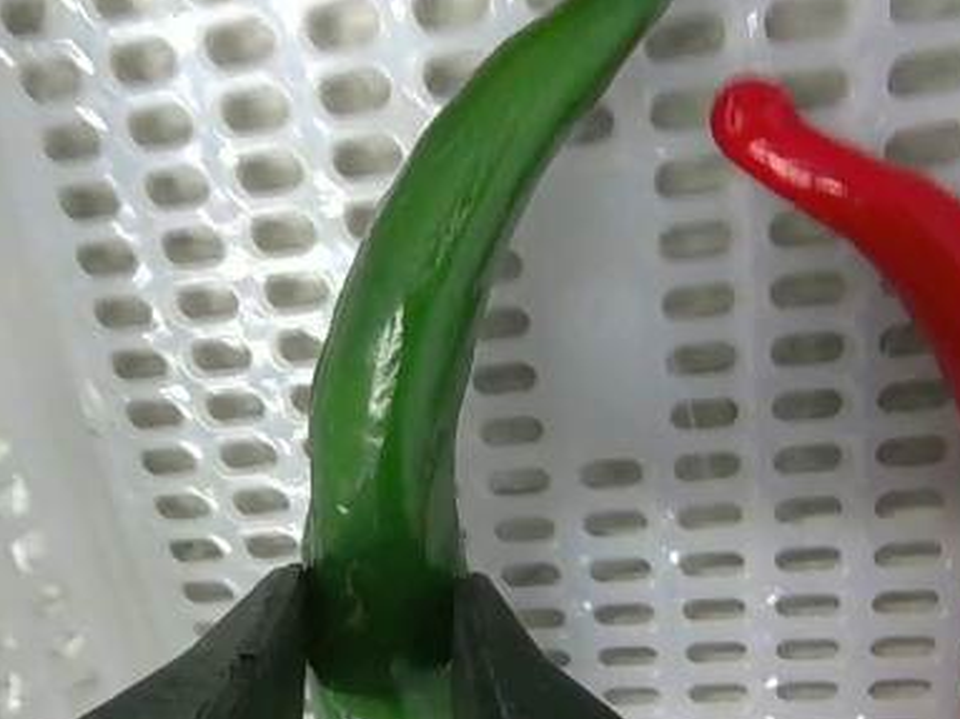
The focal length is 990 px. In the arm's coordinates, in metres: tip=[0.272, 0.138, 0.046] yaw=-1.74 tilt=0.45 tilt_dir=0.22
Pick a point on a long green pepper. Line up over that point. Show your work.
Long green pepper: pixel (384, 554)
Going straight down, the gripper lands at: (377, 595)
Error right in the picture ≈ 0.003 m
Error up in the picture ≈ 0.014 m
Picture right, in the arm's axes = (cos(yaw), sin(yaw)) = (cos(-1.74), sin(-1.74)) = (-0.168, -0.986)
Picture up, in the arm's axes = (-sin(yaw), cos(yaw)) = (0.986, -0.168)
Move = error right * picture right + error up * picture up = 0.003 * (-0.168, -0.986) + 0.014 * (0.986, -0.168) = (0.013, -0.005) m
New position = tip + move = (0.272, 0.138) + (0.013, -0.005) = (0.285, 0.133) m
Length of the move = sqrt(0.013^2 + (-0.005)^2) = 0.014 m
Lined up to begin with (within 0.02 m)? 0.014 < 0.02, so yes
